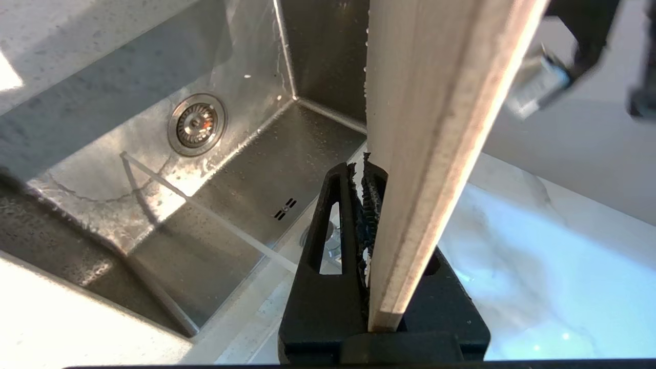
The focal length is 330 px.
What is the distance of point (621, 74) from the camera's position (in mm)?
517

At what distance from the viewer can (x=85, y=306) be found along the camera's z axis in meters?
0.29

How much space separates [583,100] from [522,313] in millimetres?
392

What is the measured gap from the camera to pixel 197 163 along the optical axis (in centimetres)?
61.4

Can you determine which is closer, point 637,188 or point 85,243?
point 85,243

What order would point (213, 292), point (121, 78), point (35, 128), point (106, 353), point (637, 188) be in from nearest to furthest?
point (106, 353) < point (35, 128) < point (121, 78) < point (213, 292) < point (637, 188)

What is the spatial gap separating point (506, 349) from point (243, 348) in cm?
44.5

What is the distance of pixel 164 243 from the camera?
585 millimetres

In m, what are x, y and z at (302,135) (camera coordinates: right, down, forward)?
(-0.054, -0.105, 0.705)

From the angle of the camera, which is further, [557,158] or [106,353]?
[557,158]

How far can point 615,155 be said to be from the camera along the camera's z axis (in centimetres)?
59.9

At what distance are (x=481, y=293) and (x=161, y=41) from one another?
664 mm

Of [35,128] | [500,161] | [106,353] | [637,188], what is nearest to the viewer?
[106,353]

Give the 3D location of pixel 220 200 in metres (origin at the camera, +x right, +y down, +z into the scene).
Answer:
(-0.202, 0.030, 0.627)

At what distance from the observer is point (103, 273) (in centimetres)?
46.7

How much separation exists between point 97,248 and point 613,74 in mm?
852

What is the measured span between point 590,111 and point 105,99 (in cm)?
77.5

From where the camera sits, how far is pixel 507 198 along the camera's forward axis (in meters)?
0.71

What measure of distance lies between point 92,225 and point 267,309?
31.1 cm

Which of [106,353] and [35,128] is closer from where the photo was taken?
[106,353]

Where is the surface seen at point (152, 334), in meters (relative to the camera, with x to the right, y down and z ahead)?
(-0.210, 0.180, 0.393)

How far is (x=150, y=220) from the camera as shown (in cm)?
58.5

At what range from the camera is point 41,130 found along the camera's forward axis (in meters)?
0.39
